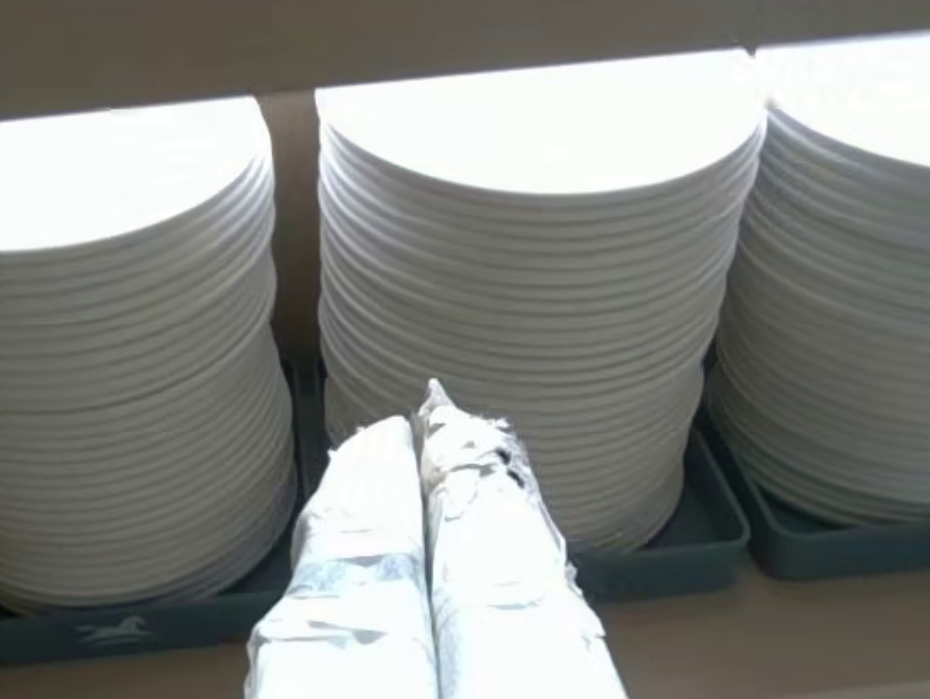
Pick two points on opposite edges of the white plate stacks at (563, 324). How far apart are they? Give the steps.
Actual span ~ 22.3 cm
Endpoints: (319, 324), (717, 324)
Apparent span = 717 - 319 = 398 px
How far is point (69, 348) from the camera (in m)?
0.535
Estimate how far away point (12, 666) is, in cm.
66.7
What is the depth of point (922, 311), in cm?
57.1
